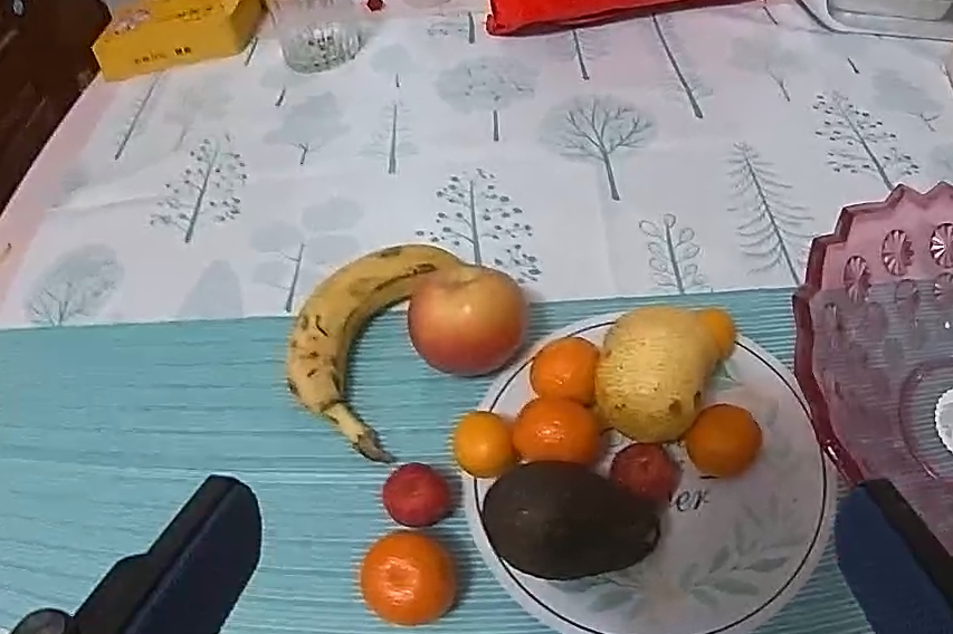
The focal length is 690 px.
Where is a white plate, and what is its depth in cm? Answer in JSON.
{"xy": [740, 548], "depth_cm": 32.5}
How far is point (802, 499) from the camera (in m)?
0.339
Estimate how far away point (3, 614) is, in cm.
28.8
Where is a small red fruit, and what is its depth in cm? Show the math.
Location: (417, 498)
Opposite edges: (391, 472), (439, 519)
Size in pixels = sqrt((439 - 391)**2 + (519 - 472)**2) = 67 px
True size ~ 3.3 cm
Depth = focal length * true size / size in pixels = 690 * 3.3 / 67 = 34.0 cm
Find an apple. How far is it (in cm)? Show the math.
Location: (466, 316)
Opposite edges: (408, 321), (526, 321)
Size in pixels = 526 - 408 = 118 px
True size ~ 6.4 cm
Depth = focal length * true size / size in pixels = 690 * 6.4 / 118 = 37.4 cm
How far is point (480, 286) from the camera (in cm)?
36.5
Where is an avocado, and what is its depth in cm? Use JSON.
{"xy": [553, 518], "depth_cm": 29.1}
